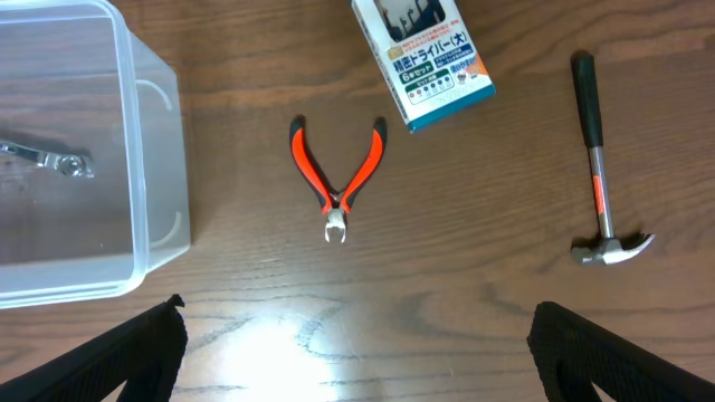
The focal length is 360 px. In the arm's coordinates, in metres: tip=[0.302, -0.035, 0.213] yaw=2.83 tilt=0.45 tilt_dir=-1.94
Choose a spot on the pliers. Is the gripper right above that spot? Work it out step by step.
Pliers: pixel (336, 204)
Where the gripper would land: (348, 245)
Offset right in the picture ~ -0.010 m
Offset up in the picture ~ 0.036 m
Picture right, in the arm's axes = (cos(yaw), sin(yaw)) = (cos(2.83), sin(2.83)) = (-0.952, 0.307)
Picture up, in the arm's axes = (-sin(yaw), cos(yaw)) = (-0.307, -0.952)
Move = offset right * picture right + offset up * picture up = -0.010 * (-0.952, 0.307) + 0.036 * (-0.307, -0.952) = (-0.002, -0.037) m
Goal = tip + move = (0.302, -0.035) + (-0.002, -0.037) = (0.300, -0.072) m
Distance to move = sqrt((-0.002)**2 + (-0.037)**2) = 0.037 m
Lined up (within 0.02 m)? 0.037 >= 0.02, so no
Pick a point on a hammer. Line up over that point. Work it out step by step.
Hammer: pixel (609, 255)
Where the gripper would land: (348, 245)
Offset right in the picture ~ 0.224 m
Offset up in the picture ~ -0.006 m
Picture right, in the arm's axes = (cos(yaw), sin(yaw)) = (cos(2.83), sin(2.83)) = (-0.952, 0.307)
Picture up, in the arm's axes = (-sin(yaw), cos(yaw)) = (-0.307, -0.952)
Move = offset right * picture right + offset up * picture up = 0.224 * (-0.952, 0.307) + (-0.006) * (-0.307, -0.952) = (-0.211, 0.074) m
Goal = tip + move = (0.302, -0.035) + (-0.211, 0.074) = (0.091, 0.039) m
Distance to move = sqrt((-0.211)**2 + 0.074**2) = 0.224 m
Lined up to begin with (within 0.02 m)? 0.224 >= 0.02, so no
